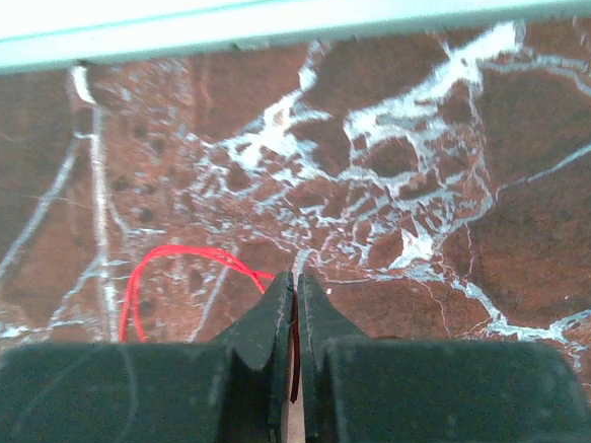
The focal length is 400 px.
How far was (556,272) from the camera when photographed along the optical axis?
0.558 feet

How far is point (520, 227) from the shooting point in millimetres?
176

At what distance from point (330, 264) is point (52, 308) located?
0.607ft

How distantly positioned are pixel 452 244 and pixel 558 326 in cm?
5.6

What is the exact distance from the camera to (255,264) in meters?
0.213

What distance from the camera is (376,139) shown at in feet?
0.653

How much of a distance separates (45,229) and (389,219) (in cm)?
22.0

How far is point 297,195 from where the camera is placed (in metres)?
0.209

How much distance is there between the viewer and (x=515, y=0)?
0.607ft

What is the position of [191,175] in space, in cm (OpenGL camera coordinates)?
(-6.0, 2.6, -23.0)

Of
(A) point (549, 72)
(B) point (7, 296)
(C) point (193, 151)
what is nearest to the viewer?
(A) point (549, 72)

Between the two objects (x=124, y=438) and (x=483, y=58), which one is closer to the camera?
(x=124, y=438)

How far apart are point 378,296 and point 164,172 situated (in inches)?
5.55

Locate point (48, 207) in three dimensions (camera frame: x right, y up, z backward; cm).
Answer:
(-16.2, 0.9, -26.1)

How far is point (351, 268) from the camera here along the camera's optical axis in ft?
0.648

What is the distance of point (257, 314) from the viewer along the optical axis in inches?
3.87

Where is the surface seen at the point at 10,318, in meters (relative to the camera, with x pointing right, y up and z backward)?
(-0.190, -0.065, -0.263)

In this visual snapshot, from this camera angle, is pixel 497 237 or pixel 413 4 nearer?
pixel 497 237

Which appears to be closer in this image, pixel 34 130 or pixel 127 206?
pixel 127 206

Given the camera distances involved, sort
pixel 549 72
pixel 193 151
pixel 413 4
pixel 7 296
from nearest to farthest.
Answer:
pixel 549 72 → pixel 413 4 → pixel 193 151 → pixel 7 296

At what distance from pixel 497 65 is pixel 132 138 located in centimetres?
20.4

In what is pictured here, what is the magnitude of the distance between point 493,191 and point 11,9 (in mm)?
313

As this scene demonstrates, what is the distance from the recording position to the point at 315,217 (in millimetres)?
205
